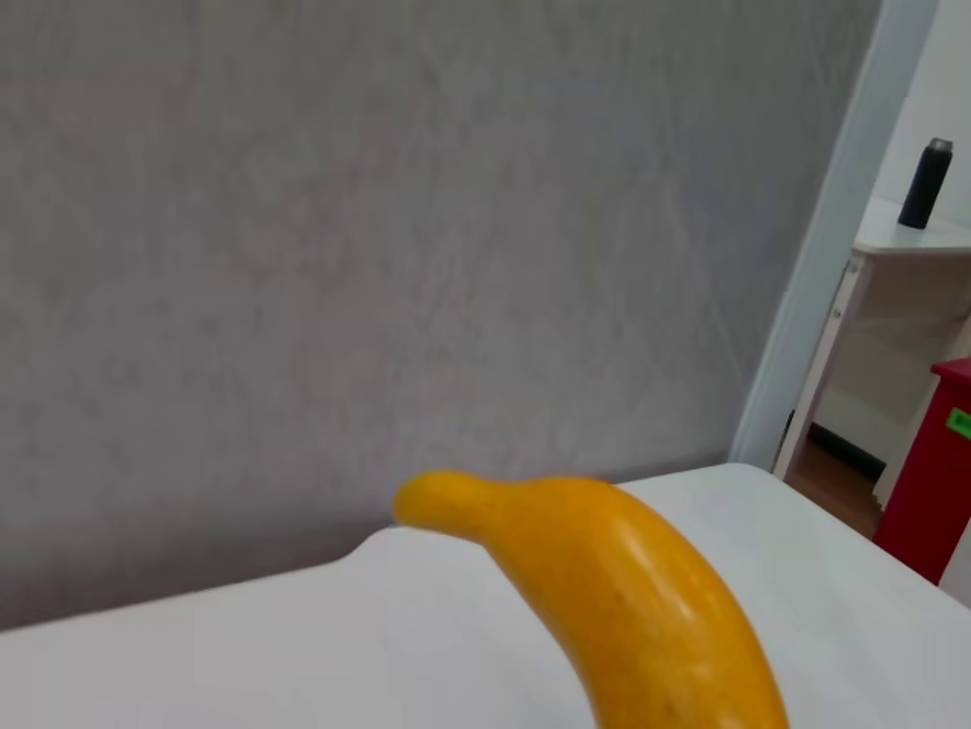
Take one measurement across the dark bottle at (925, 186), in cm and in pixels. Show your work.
Actual size ≈ 20.3 cm
Edge pixels: (911, 226), (942, 139)
Size in the image = √((942 − 911)² + (226 − 139)²) = 92 px
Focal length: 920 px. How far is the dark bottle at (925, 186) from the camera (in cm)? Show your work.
Depth = focal length × actual size / size in the image = 920 × 20.3 / 92 = 203.0 cm
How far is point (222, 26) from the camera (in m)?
0.46
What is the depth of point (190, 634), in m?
0.53
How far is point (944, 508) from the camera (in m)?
1.84
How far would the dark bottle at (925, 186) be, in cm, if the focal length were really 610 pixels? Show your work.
Depth = focal length × actual size / size in the image = 610 × 20.3 / 92 = 134.6 cm
